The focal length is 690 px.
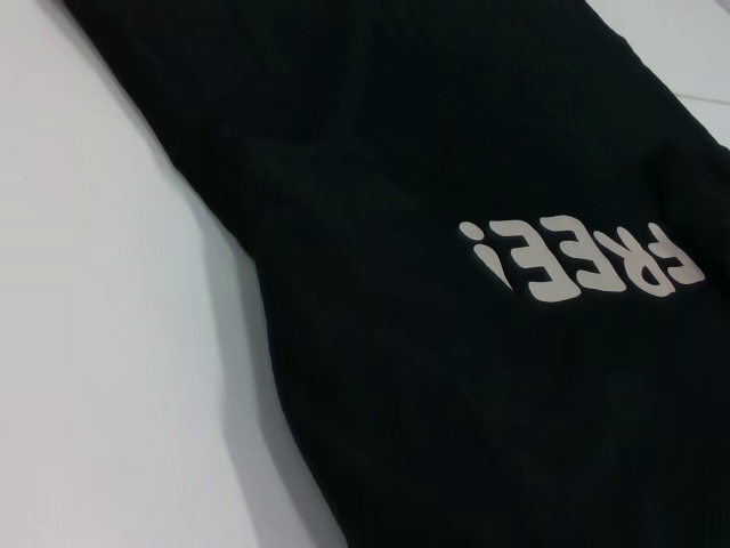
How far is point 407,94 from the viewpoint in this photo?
405mm

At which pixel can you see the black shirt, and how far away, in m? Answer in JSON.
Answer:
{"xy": [456, 137], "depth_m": 0.401}

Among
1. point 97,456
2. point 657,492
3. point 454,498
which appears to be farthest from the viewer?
point 657,492

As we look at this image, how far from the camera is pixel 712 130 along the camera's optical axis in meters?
0.609

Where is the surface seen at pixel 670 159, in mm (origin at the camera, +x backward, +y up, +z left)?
(-495, 84, -220)

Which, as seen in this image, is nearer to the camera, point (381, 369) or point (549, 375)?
point (381, 369)

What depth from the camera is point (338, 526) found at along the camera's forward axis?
8.61 inches

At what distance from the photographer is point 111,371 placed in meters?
0.219

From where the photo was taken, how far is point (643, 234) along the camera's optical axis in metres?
0.427

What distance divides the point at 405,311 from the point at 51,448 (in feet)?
0.457

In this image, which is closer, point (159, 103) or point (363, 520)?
point (363, 520)

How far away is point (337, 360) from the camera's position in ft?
0.821

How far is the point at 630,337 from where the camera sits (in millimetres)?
348

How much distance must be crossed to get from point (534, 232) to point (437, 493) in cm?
18.6

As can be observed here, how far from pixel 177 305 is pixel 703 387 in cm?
25.9

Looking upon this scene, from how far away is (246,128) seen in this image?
318 millimetres

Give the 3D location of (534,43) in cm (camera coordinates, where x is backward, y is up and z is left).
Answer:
(-54.5, 18.3, -13.7)

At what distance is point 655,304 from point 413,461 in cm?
20.9
